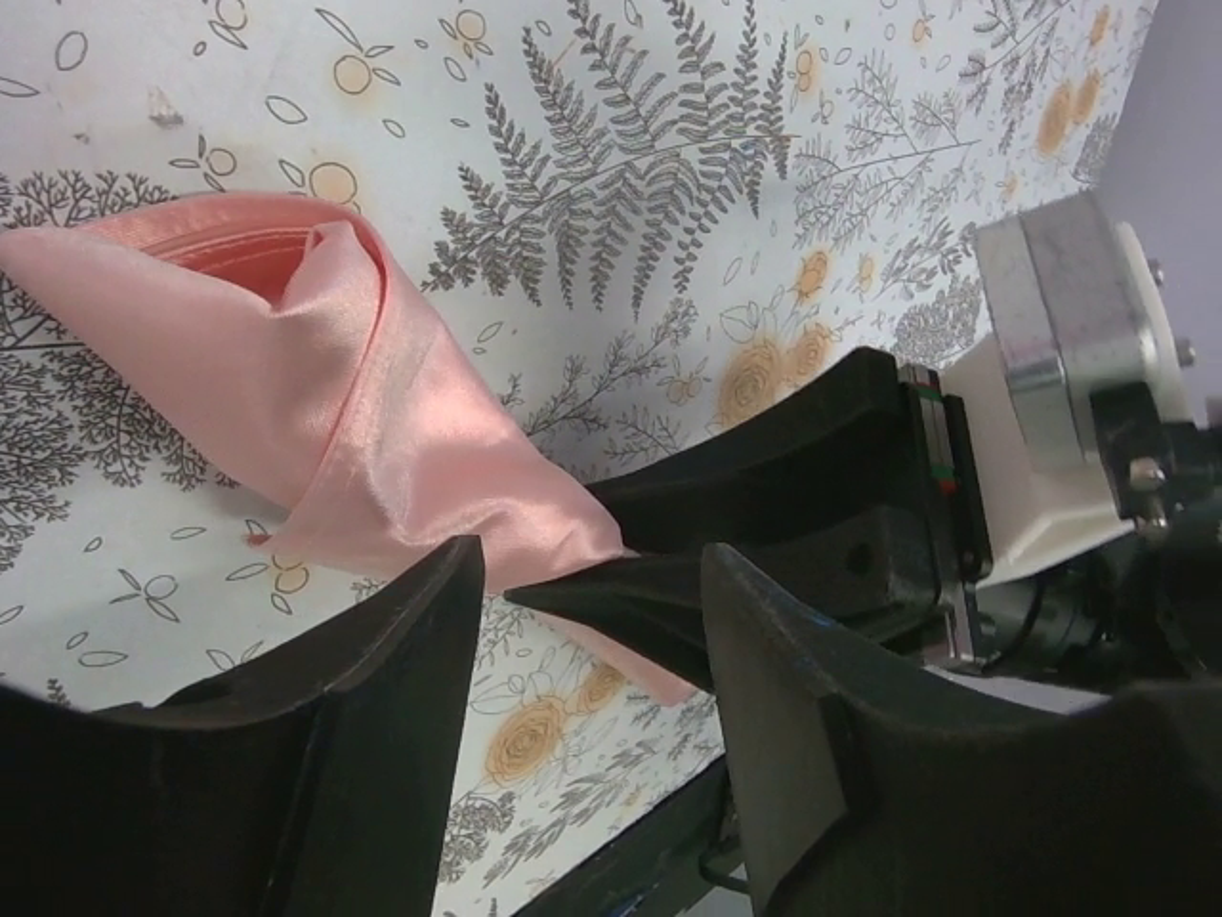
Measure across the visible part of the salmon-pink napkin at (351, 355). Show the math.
Actual size ~ 5.6 cm
Endpoints: (227, 472), (419, 292)
Size in the image = sqrt((419 - 227)**2 + (472 - 292)**2) = 263 px
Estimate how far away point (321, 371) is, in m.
0.148
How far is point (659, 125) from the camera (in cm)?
23.1
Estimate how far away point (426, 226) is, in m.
0.192
